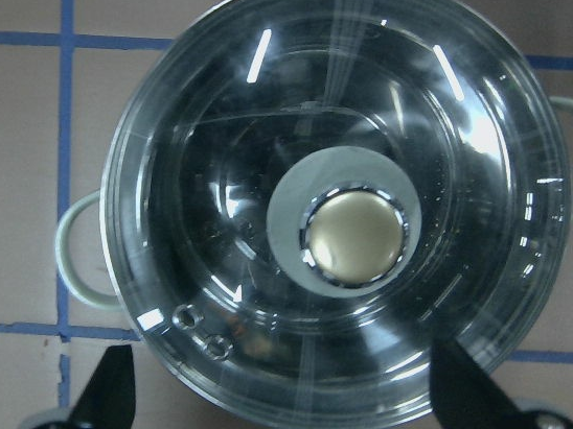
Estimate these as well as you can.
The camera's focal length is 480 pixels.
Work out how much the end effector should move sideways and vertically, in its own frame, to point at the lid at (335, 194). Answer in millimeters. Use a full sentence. To line the gripper up with the lid at (335, 194) in its own frame, it should move 25 mm right and 48 mm up.
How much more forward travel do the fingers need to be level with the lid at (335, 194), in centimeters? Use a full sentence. The forward distance from the fingertips along the gripper's pointing direction to the lid at (335, 194) is 3.6 cm.
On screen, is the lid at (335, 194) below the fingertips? No.
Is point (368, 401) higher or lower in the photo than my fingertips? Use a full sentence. In the photo, point (368, 401) appears lower than the fingertips.
